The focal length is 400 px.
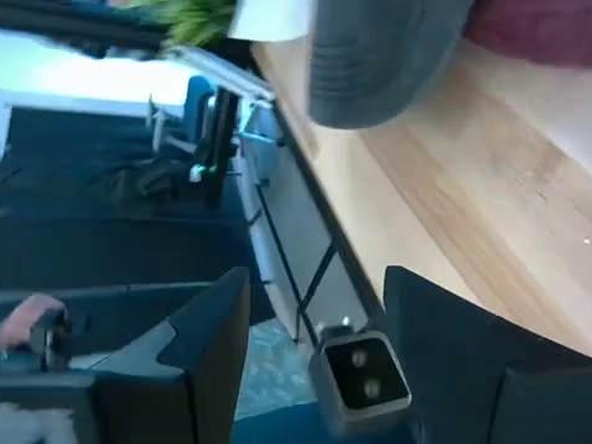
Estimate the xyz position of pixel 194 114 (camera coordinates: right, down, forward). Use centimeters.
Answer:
(-67.1, -71.1, 262.2)

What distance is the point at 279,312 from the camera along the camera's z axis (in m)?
2.733

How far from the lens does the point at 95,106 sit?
3109 millimetres

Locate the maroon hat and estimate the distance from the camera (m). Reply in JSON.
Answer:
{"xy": [585, 30], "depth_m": 0.147}

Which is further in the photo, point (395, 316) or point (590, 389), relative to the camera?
point (395, 316)

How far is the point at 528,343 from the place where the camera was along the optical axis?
0.064 m

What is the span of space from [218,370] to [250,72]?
46.1 cm

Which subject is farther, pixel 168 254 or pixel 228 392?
pixel 168 254

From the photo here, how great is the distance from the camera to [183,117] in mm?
2827

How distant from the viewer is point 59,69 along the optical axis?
3.108 m

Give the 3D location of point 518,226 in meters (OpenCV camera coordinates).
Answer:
(0.095, 0.002, 0.172)

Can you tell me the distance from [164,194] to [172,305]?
7.109 feet

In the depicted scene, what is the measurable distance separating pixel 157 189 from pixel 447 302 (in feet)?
2.029

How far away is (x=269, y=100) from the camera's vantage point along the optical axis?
0.453 metres

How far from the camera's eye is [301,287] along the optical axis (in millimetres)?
2434

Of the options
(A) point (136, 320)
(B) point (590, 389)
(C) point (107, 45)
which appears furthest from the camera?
(A) point (136, 320)

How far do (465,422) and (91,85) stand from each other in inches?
143.81

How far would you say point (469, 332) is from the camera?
6.8 cm
